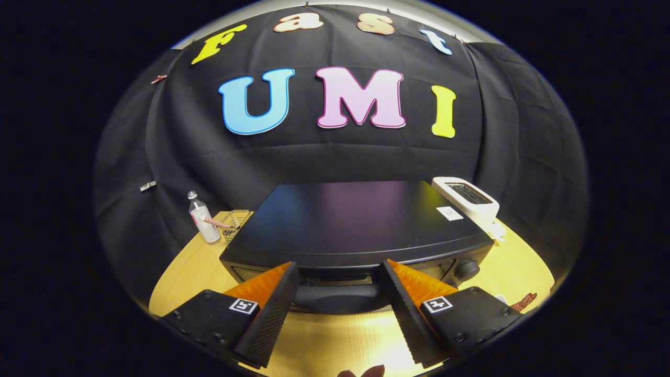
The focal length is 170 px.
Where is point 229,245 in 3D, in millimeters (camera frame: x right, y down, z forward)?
(-130, 67, 162)

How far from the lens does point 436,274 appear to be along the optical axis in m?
0.157

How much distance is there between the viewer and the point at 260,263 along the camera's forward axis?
14.1cm

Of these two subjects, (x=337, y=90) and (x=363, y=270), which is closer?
(x=363, y=270)

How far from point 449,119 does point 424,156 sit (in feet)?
0.858

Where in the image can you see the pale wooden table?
(324,340)

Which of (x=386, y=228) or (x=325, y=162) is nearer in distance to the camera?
(x=386, y=228)

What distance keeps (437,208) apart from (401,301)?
0.605 ft

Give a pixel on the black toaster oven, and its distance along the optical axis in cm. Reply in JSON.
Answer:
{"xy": [356, 225], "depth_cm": 19.6}

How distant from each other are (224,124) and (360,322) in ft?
2.605

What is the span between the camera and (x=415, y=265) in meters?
0.141

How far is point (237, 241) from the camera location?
0.551 feet

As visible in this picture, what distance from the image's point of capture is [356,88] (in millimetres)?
513

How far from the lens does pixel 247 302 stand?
0.064 m

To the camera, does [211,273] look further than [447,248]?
Yes

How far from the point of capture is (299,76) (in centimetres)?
46.8

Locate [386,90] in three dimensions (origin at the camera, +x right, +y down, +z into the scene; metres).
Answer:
(0.179, -0.465, 0.524)

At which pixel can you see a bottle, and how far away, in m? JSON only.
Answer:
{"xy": [203, 217], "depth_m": 0.301}

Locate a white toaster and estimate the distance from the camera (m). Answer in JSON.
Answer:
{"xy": [468, 201], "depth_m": 0.298}

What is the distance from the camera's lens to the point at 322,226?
0.196 meters

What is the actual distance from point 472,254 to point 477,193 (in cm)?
28.4
